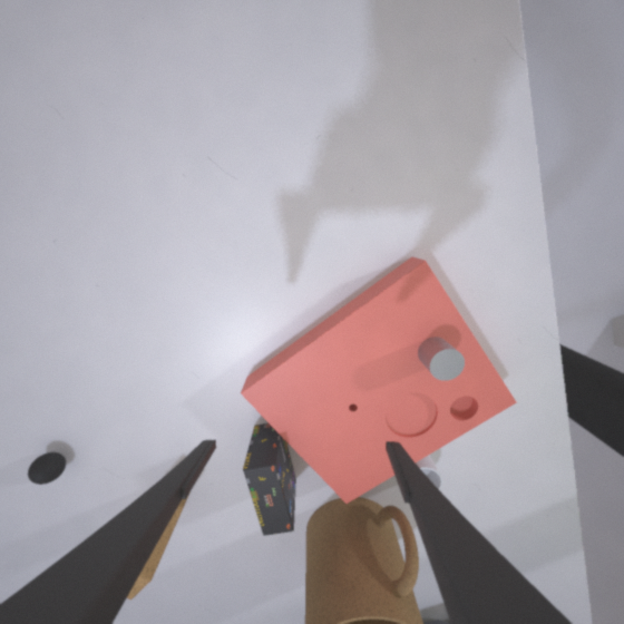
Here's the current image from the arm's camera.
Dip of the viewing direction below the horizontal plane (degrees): 74°
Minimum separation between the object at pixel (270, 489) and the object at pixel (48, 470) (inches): 6.9 inches
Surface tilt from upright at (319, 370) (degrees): 90°
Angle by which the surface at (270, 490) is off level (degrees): 0°
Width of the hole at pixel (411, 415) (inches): 1.7 inches
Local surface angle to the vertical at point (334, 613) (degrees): 1°
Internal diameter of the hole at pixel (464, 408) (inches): 0.9 inches
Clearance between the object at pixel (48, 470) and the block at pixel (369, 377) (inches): 7.3 inches
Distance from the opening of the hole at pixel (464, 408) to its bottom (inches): 0.3 inches
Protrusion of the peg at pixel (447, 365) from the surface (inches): 0.9 inches
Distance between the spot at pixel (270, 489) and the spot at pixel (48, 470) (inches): 7.8 inches
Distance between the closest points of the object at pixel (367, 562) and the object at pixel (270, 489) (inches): 1.7 inches
